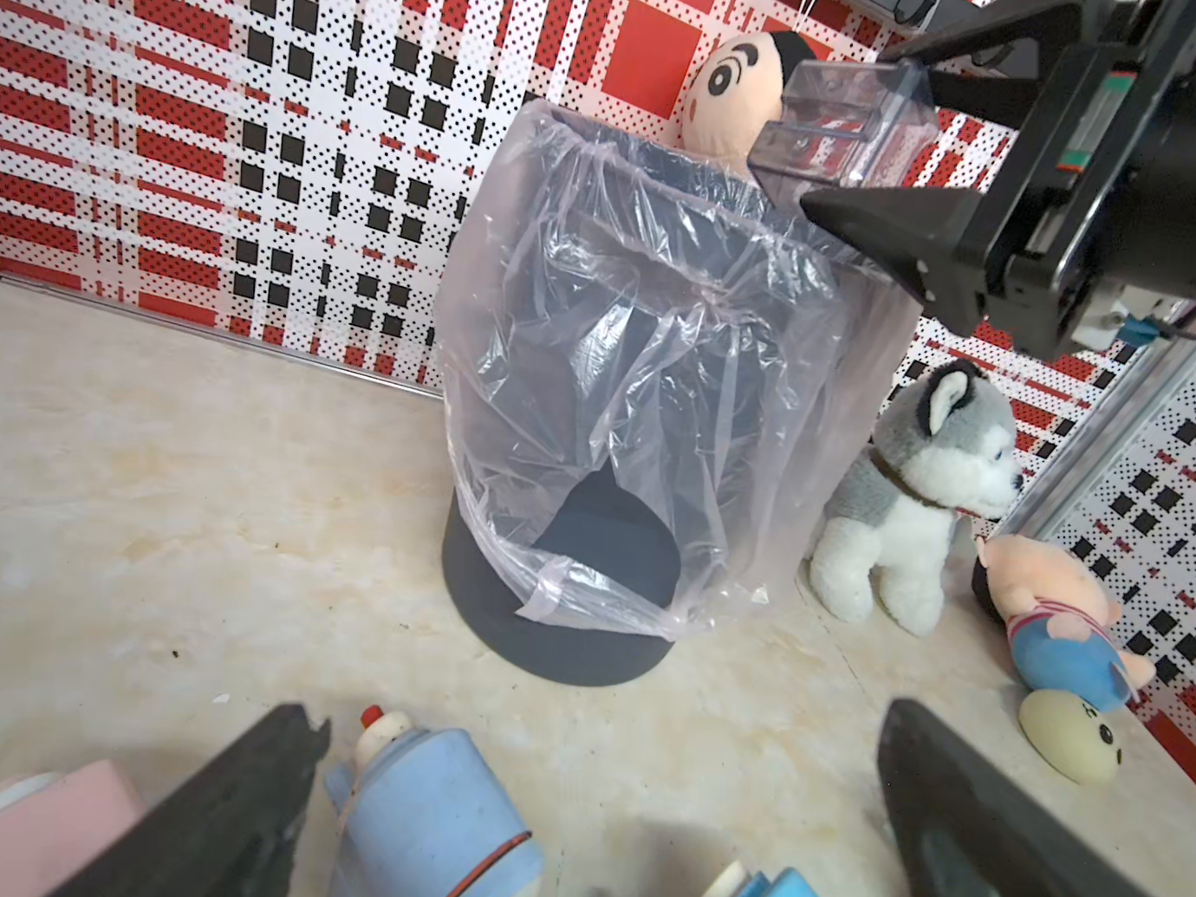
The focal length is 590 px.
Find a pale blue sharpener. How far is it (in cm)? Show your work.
Location: (425, 825)
Edges: (337, 817), (520, 817)
Apparent span = 520 − 337 = 183 px
Physical span ≈ 6.9 cm
Depth = focal length × physical span / apparent span = 590 × 6.9 / 183 = 22.2 cm
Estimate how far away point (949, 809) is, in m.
0.07
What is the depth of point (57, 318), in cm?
49.0
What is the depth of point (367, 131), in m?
0.52
